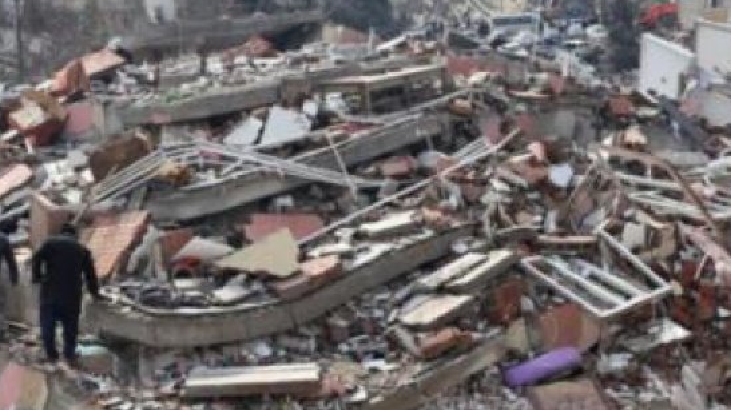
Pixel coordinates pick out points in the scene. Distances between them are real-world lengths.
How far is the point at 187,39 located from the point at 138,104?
9071 mm

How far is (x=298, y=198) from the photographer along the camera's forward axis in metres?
10.4

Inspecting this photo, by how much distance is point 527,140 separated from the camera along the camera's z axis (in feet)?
40.8

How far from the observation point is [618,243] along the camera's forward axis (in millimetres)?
10045

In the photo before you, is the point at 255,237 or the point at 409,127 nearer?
the point at 255,237

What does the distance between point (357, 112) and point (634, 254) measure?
3601mm

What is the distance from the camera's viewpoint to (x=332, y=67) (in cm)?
1382

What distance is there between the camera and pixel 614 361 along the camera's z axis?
904 centimetres

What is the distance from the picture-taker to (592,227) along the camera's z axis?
10462 mm

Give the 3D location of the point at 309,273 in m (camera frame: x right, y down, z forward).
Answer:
(-0.44, 0.53, 8.70)

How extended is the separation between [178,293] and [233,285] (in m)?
0.43

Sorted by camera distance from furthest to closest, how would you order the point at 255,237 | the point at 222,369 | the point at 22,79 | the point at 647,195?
1. the point at 22,79
2. the point at 647,195
3. the point at 255,237
4. the point at 222,369

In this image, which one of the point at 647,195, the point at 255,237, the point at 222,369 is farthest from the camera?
the point at 647,195

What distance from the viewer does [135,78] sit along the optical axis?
49.3 ft

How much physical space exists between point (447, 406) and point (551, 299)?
1556 mm

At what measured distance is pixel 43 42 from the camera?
33772 mm

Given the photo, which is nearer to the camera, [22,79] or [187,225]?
[187,225]

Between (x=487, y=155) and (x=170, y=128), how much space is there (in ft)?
10.7

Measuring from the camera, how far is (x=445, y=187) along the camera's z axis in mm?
10412

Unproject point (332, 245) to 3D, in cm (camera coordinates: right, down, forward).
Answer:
(-29, 34, 941)

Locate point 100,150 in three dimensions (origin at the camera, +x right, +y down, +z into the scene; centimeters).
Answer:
(-258, -54, 1065)

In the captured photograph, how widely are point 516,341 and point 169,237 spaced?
9.48 ft

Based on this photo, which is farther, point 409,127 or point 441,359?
point 409,127
